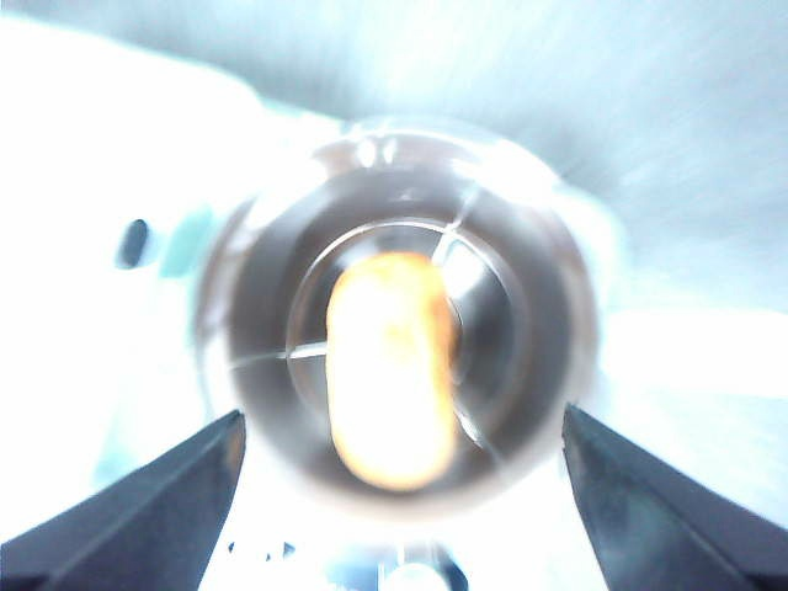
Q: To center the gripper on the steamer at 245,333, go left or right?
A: Left
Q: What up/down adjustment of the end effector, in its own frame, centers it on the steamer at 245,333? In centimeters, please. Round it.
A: Down: 3 cm
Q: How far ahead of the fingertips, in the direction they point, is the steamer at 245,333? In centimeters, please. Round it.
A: Approximately 11 cm
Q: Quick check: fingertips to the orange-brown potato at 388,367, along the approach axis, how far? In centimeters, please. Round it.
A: Approximately 9 cm
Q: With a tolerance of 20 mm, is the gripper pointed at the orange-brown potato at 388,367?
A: No
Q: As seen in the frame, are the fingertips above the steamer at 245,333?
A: No
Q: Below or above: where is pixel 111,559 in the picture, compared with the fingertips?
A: Below
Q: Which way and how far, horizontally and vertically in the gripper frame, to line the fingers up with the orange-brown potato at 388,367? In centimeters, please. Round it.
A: Left: 1 cm, down: 3 cm
